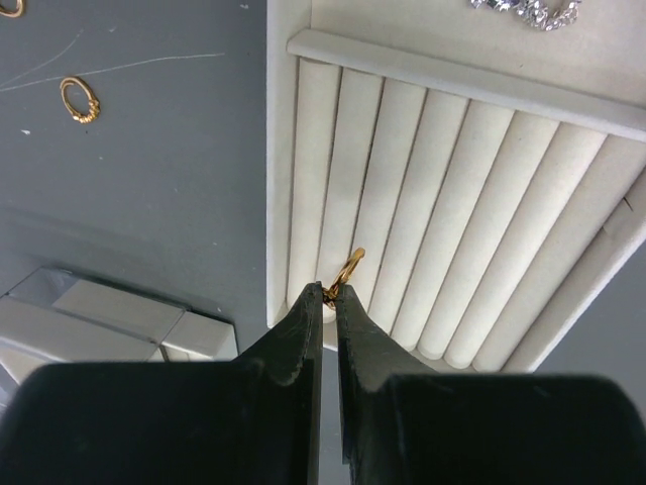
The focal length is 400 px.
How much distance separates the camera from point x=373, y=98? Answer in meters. ~0.142m
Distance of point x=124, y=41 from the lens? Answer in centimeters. ~17.6cm
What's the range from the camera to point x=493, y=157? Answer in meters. ~0.141m
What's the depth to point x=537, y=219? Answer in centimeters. ~15.0cm
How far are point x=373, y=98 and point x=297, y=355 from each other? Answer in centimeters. ~9.9cm
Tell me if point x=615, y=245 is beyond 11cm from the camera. Yes
